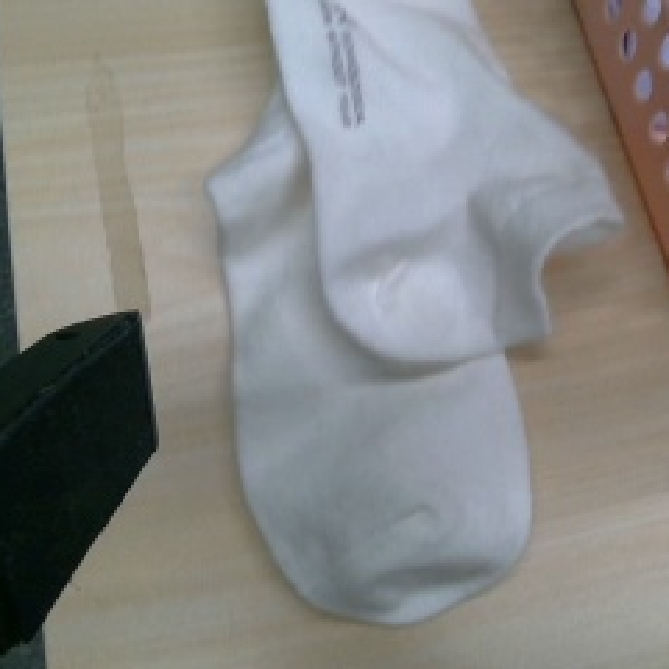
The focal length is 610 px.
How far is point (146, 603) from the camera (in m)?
0.16
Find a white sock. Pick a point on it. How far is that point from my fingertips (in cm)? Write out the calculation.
Where the fingertips would meet: pixel (458, 345), depth ≈ 11.2 cm
White sock: pixel (458, 185), depth ≈ 19.8 cm
Forward = object depth - fingertip depth = 19.8 - 11.2 = 8.6 cm
Right of the fingertips ≈ 0.8 cm
Down from the fingertips ≈ -5.1 cm
Straight-line distance = √(forward² + right² + down²) = √(8.6² + 0.8² + (-5.1)²) = 10.0 cm
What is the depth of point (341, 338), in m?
0.18
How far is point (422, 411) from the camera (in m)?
0.18
